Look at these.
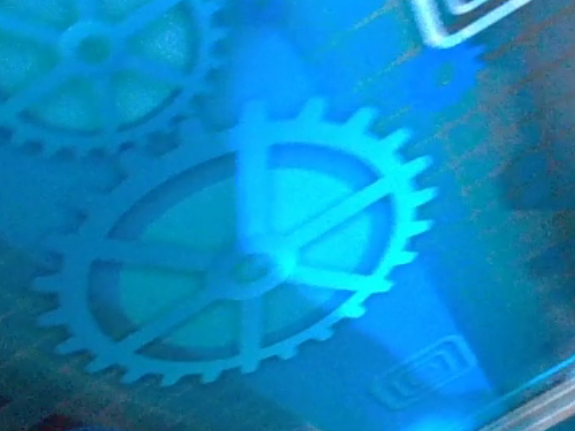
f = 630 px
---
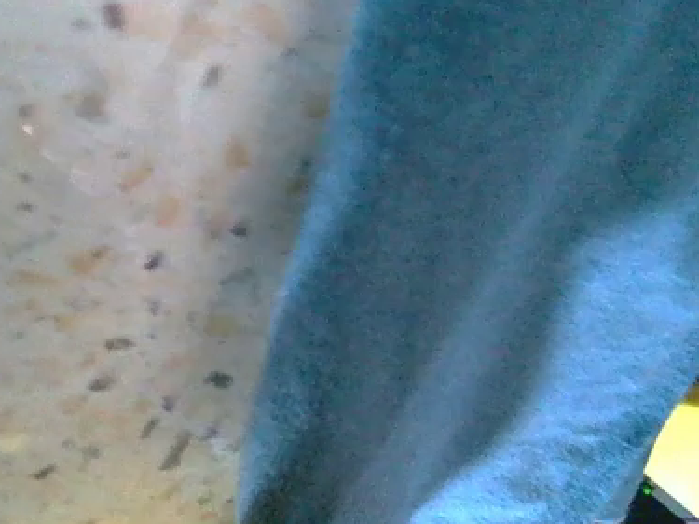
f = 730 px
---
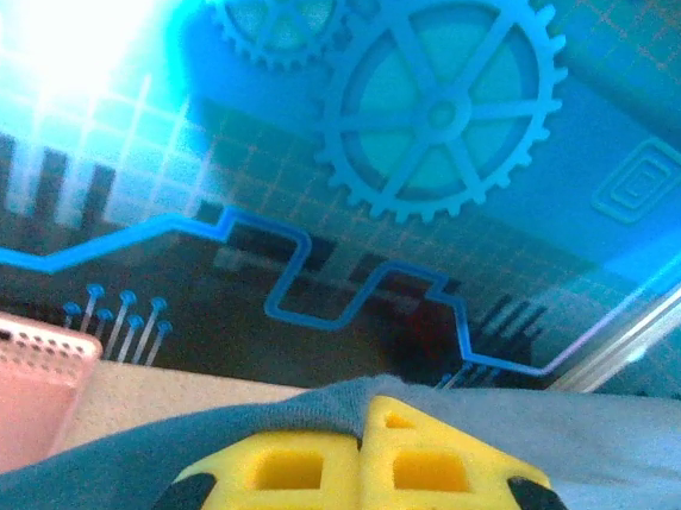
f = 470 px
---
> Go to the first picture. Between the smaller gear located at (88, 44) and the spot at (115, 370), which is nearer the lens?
smaller gear located at (88, 44)
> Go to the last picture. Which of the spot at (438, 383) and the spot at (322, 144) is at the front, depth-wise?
spot at (322, 144)
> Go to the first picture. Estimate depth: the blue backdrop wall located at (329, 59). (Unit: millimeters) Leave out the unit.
344
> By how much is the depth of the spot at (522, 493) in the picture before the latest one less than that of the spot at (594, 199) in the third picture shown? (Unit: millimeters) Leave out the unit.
486
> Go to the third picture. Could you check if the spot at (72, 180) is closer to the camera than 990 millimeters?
yes
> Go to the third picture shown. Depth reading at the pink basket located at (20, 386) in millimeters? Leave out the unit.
556
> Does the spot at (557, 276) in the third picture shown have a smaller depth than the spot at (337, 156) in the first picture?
no
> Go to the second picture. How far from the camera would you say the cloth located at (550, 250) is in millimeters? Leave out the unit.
110
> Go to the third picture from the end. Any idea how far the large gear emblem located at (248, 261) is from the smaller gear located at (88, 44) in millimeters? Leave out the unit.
199
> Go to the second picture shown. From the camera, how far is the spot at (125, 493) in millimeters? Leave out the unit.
73
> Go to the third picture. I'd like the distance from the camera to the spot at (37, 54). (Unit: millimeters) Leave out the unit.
389
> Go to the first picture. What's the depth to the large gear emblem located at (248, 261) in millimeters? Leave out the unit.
444
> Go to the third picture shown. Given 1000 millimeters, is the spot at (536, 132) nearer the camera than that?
yes
